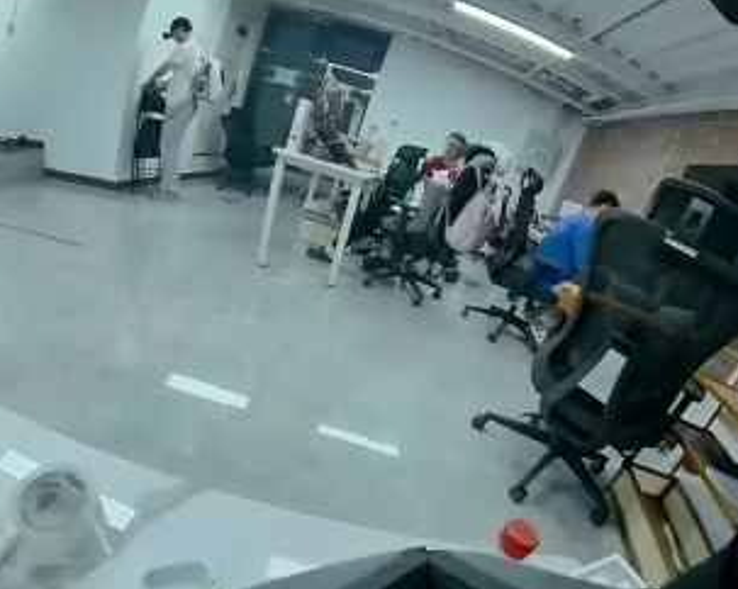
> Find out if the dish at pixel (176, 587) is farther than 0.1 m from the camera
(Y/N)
Y.
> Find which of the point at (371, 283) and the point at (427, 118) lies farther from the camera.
It's the point at (427, 118).
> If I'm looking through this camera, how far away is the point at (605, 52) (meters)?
Roughly 3.15 m.
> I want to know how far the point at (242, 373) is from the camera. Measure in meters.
I'd estimate 1.40 m.
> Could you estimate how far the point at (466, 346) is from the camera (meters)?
The camera is 2.26 m from the point at (466, 346).
